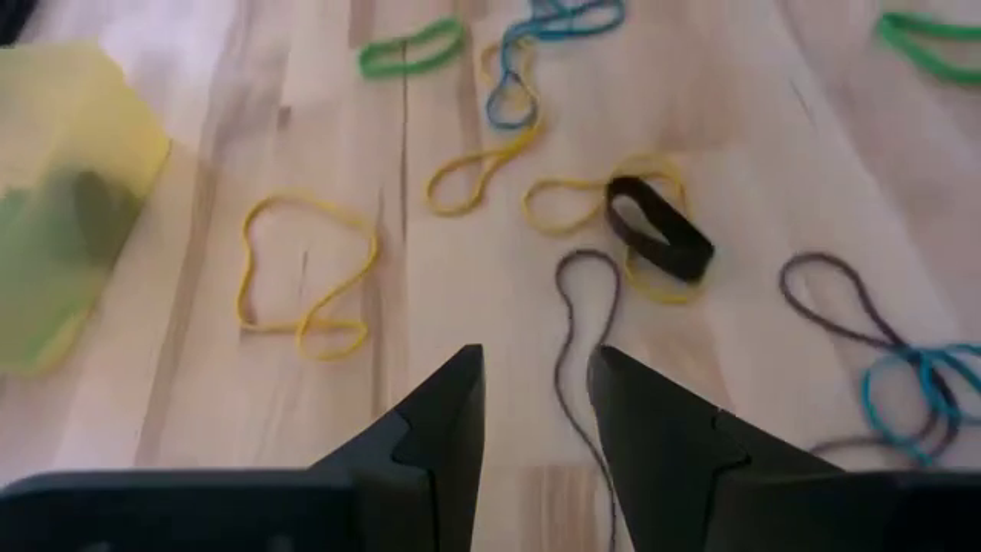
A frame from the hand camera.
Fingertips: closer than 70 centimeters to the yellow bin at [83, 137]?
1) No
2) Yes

2)

